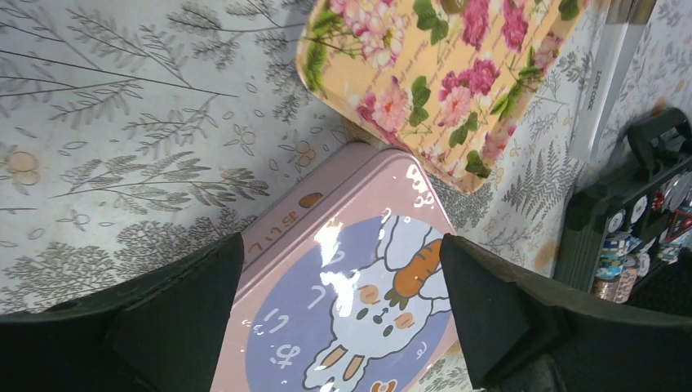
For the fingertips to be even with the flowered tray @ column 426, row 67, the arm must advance 16 centimetres.
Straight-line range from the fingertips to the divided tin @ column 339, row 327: 10 centimetres.
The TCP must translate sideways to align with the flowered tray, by 6 centimetres to the right.
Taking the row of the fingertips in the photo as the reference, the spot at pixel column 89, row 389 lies below it.
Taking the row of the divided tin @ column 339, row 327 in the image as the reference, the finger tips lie above it.
